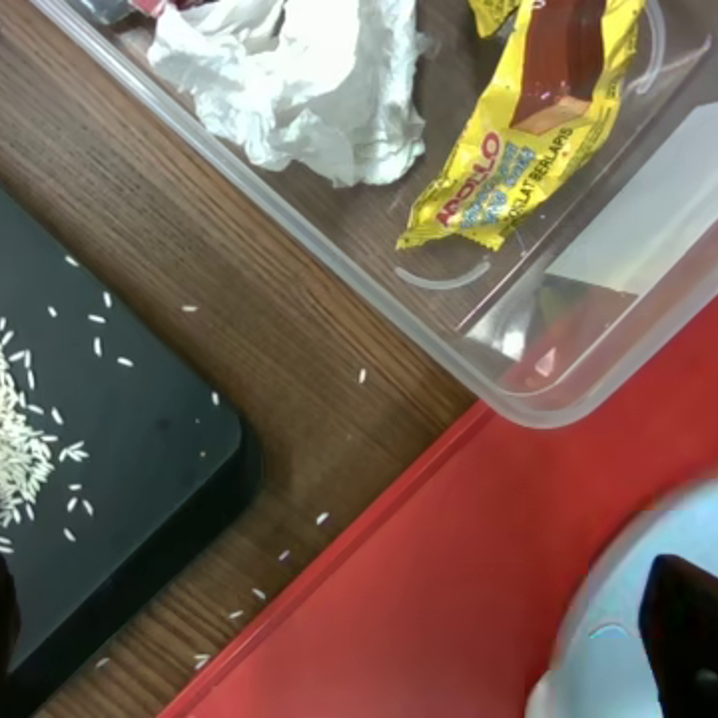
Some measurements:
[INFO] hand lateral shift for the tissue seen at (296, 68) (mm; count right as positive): -10
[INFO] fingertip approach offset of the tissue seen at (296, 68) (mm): 127
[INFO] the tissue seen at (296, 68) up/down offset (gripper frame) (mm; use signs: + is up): 66
